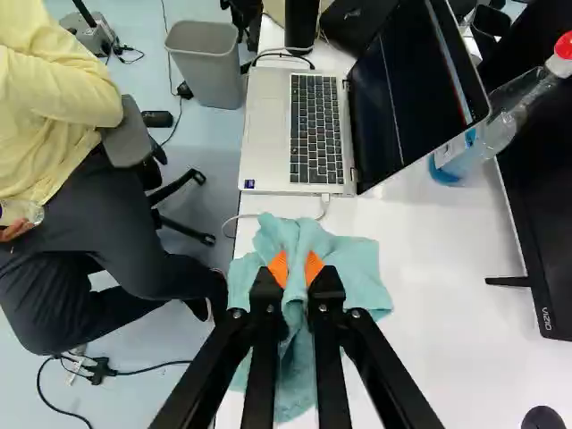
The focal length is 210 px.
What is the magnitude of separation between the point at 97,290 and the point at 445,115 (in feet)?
4.839

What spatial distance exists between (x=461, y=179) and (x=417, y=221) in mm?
147

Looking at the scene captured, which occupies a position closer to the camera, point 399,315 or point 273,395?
point 273,395

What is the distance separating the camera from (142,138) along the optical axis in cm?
49.9

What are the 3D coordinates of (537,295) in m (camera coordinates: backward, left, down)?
(-0.324, -0.383, 0.114)

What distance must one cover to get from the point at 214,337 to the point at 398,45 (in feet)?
1.595

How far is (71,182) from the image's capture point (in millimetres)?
529

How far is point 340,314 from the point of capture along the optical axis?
0.129m

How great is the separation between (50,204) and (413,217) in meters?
0.847

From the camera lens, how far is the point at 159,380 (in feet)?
3.091

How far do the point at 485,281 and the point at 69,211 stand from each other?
917mm

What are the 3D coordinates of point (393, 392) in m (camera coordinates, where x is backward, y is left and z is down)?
(-0.085, -0.040, 0.068)

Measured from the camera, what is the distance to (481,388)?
32.1cm

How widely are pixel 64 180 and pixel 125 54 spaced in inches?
65.81

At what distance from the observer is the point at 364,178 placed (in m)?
0.396

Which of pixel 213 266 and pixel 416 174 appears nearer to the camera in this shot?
pixel 416 174

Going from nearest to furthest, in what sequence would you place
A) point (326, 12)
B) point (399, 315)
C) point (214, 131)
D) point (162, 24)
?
1. point (399, 315)
2. point (326, 12)
3. point (214, 131)
4. point (162, 24)

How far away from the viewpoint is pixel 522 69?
362 millimetres

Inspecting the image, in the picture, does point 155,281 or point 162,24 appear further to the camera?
point 162,24

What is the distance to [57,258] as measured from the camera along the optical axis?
540 millimetres

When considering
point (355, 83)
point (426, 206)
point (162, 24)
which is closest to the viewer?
point (426, 206)

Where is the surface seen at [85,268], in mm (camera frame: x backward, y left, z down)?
(-620, 616, 135)

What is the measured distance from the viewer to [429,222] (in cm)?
40.5
